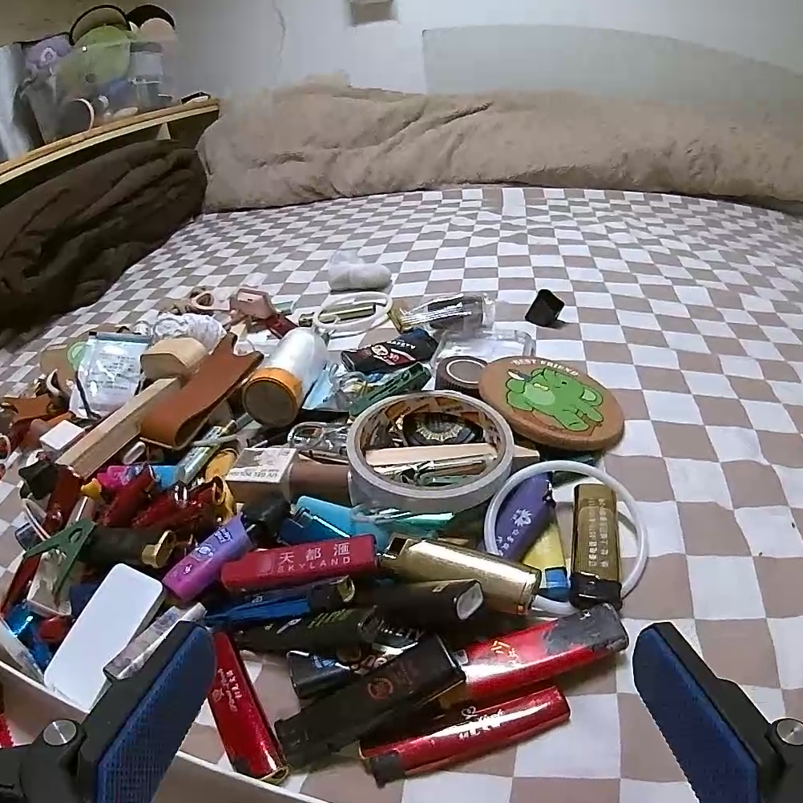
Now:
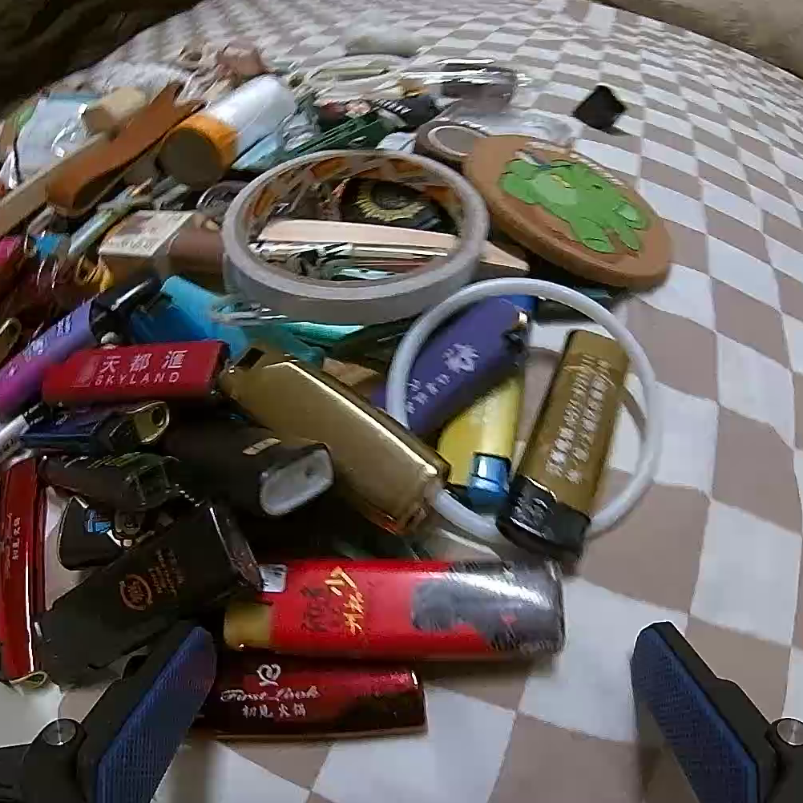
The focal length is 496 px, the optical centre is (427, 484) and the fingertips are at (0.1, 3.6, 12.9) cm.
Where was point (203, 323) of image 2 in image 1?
[345, 525]
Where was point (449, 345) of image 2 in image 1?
[513, 511]
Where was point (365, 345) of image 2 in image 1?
[460, 523]
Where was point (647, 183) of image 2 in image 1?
[593, 363]
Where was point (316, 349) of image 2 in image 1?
[432, 531]
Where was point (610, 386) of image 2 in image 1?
[608, 512]
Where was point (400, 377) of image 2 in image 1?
[491, 537]
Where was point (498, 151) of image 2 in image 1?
[496, 374]
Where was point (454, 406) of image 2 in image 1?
[525, 546]
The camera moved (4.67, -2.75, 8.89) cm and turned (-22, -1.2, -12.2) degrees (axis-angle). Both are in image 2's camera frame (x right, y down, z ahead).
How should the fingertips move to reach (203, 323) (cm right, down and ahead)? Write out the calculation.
Match in image 1: (345, 525)
Lens distortion: too large to triangulate
Depth by eye ≈ 14.9 cm
Right of the camera ≈ -7.6 cm
Down from the camera ≈ -5.5 cm
From the fingertips = (right, down, depth) - fingertips = (-7.6, -5.5, 14.9) - (0.1, 3.6, 12.9) = (-7.7, -9.1, 2.0) cm
Is that point where the fingertips would close? no
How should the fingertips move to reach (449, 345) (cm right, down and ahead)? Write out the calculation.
Match in image 1: (513, 511)
Lens distortion: small
Without the rotation = (513, 511) rotated by (22, 1.2, 12.2) degrees = (541, 336)
Shift in x = 541 - 449 = 92 px
Pixels from centre = 541 - 427 = 114 px
Depth = (focal length × move right - pixels from centre × move ahead) / shift = (496 × 4.67 - 114 × 8.89) / 92 = (2316.32 - 1013.46) / 92 = 1302.86 / 92 = 14.2 cm
Right of the camera = (x - centre x) × depth / focal length = (449 - 427) × 14.2 / 496 = 0.6 cm
Down from the camera = (y - centre y) × depth / focal length = (345 - 484) × 14.2 / 496 = -4.0 cm
From the fingertips = (right, down, depth) - fingertips = (0.6, -4.0, 14.2) - (0.1, 3.6, 12.9) = (0.5, -7.6, 1.3) cm
Is that point where the fingertips would close? no
